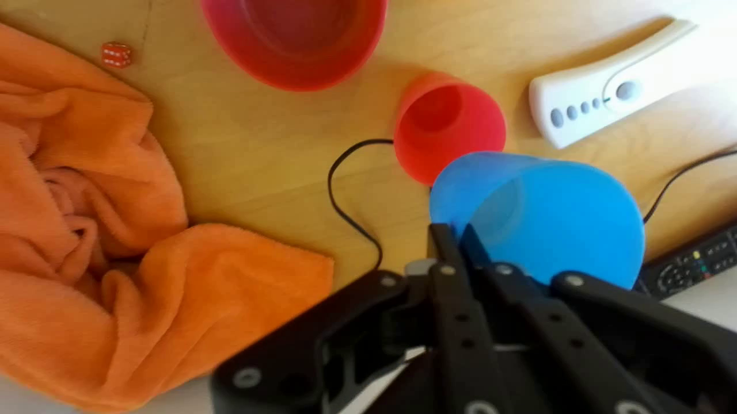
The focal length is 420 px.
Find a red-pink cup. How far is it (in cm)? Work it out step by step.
Position in the image: (449, 130)
Edges: (394, 148), (491, 98)
Size in pixels = √((491 − 394)² + (148 − 98)²) = 109 px
True size ≈ 8.5 cm
Distance = focal length × true size ÷ size in pixels = 420 × 8.5 ÷ 109 = 32.8 cm
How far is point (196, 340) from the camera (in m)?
0.369
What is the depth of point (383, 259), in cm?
44.5
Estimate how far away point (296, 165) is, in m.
0.388
